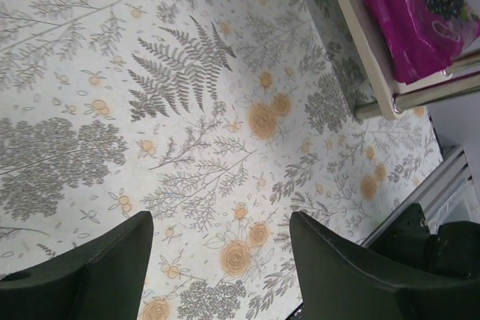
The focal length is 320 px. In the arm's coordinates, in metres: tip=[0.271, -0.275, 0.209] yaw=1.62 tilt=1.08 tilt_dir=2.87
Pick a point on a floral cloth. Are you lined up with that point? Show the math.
Floral cloth: pixel (108, 105)
Spot straight below the gripper: (123, 212)
Offset right in the image ≈ -0.020 m
Offset up in the image ≈ 0.105 m
Image right, in the arm's axes = (cos(yaw), sin(yaw)) = (cos(1.62), sin(1.62)) = (-0.049, 0.999)
Image up, in the arm's axes = (-sin(yaw), cos(yaw)) = (-0.999, -0.049)
Move = offset right × image right + offset up × image up = -0.020 × (-0.049, 0.999) + 0.105 × (-0.999, -0.049) = (-0.104, -0.025) m
Target = tip + move = (0.271, -0.275) + (-0.104, -0.025) = (0.167, -0.300) m
Length of the move = √((-0.104)² + (-0.025)²) = 0.107 m
Lined up (within 0.02 m)? 0.107 ≥ 0.02, so no
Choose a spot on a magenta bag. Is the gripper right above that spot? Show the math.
Magenta bag: pixel (431, 26)
Spot straight below the gripper: (123, 212)
Offset right in the image ≈ 0.329 m
Offset up in the image ≈ 0.227 m
Image right, in the arm's axes = (cos(yaw), sin(yaw)) = (cos(1.62), sin(1.62)) = (-0.049, 0.999)
Image up, in the arm's axes = (-sin(yaw), cos(yaw)) = (-0.999, -0.049)
Move = offset right × image right + offset up × image up = 0.329 × (-0.049, 0.999) + 0.227 × (-0.999, -0.049) = (-0.243, 0.318) m
Target = tip + move = (0.271, -0.275) + (-0.243, 0.318) = (0.028, 0.043) m
Length of the move = √((-0.243)² + 0.318²) = 0.400 m
Lined up (within 0.02 m)? 0.400 ≥ 0.02, so no
